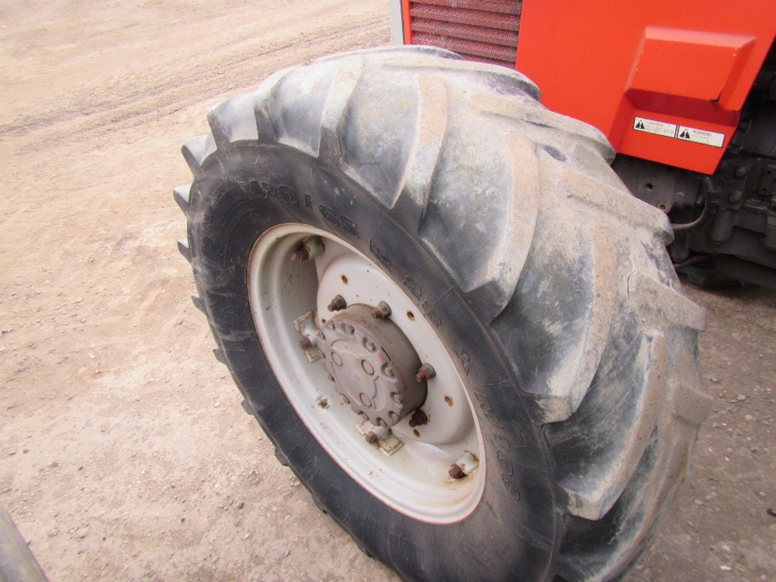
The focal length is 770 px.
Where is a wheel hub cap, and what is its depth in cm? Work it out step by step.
Location: (372, 365)
Opposite edges: (338, 314), (406, 415)
Span in pixels = √((406 − 338)² + (415 − 314)²) = 122 px
True span ≈ 23.0 cm
Distance = focal length × true span ÷ span in pixels = 770 × 23.0 ÷ 122 = 145.2 cm
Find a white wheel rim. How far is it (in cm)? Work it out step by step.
Location: (313, 386)
Opposite edges: (264, 233), (462, 517)
Span in pixels = √((462 − 264)² + (517 − 233)²) = 346 px
True span ≈ 71.0 cm
Distance = focal length × true span ÷ span in pixels = 770 × 71.0 ÷ 346 = 158.0 cm
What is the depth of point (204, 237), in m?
1.482
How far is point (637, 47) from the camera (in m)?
1.457
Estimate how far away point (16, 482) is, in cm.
194.4
